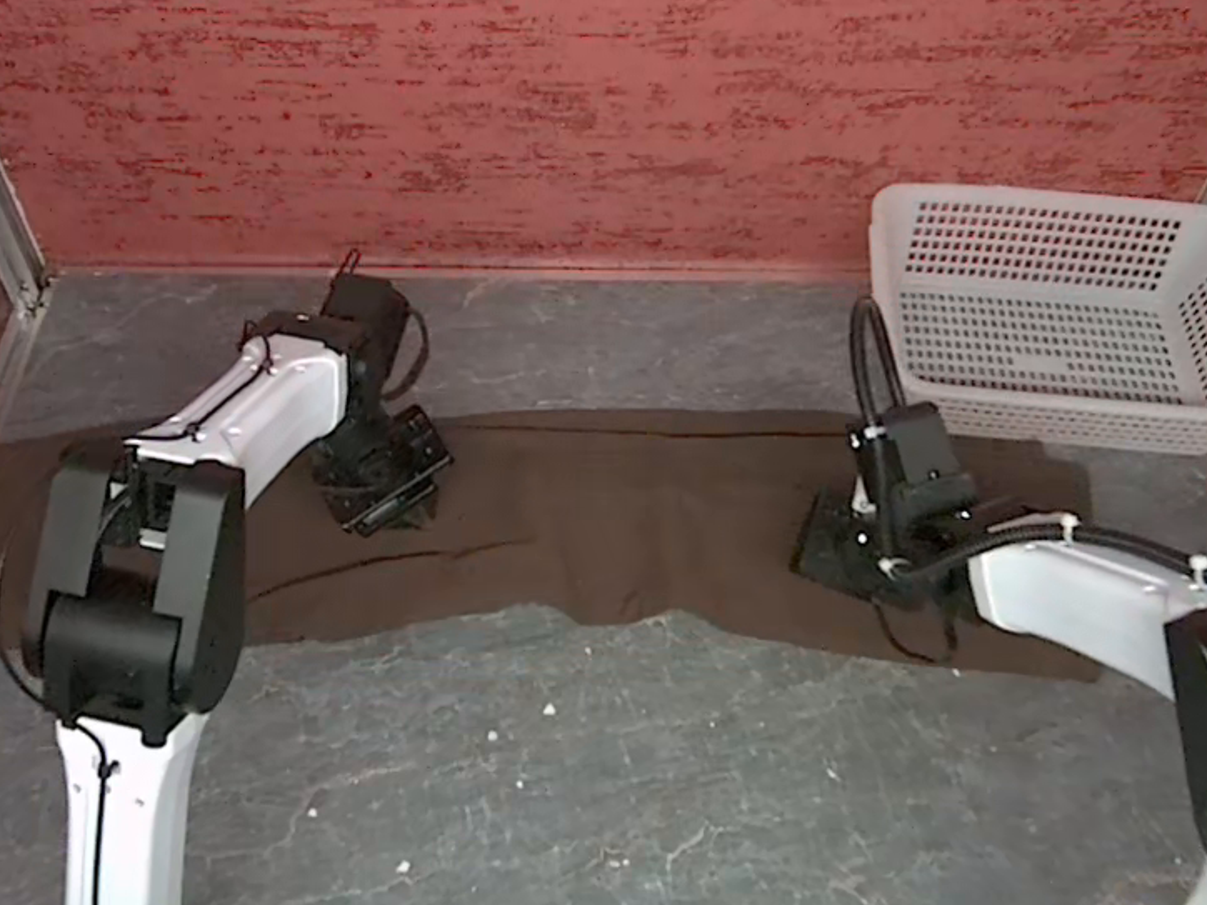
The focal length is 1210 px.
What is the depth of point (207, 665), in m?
0.60
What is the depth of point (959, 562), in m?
0.71
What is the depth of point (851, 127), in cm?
112.3
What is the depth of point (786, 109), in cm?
110.9
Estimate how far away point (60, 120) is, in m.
1.12
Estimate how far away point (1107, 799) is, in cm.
90.4
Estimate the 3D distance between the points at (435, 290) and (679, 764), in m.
0.54
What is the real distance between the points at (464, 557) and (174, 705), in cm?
40.8
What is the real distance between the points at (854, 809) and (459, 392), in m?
0.51
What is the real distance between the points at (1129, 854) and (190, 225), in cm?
99.7
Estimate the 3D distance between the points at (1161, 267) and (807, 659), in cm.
56.7
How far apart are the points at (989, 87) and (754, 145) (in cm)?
21.5
